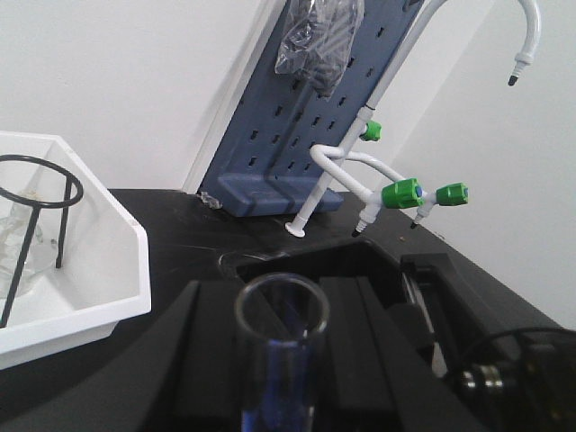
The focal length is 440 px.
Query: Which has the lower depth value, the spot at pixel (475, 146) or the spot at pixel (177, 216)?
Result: the spot at pixel (177, 216)
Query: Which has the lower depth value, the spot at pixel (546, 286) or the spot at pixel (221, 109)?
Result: the spot at pixel (221, 109)
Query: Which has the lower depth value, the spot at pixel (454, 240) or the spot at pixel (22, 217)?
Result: the spot at pixel (22, 217)
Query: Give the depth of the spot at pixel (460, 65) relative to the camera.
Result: 1307 mm
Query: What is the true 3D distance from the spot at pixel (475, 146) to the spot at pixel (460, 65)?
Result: 244 mm
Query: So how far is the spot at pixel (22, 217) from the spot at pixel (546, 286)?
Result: 1232 mm
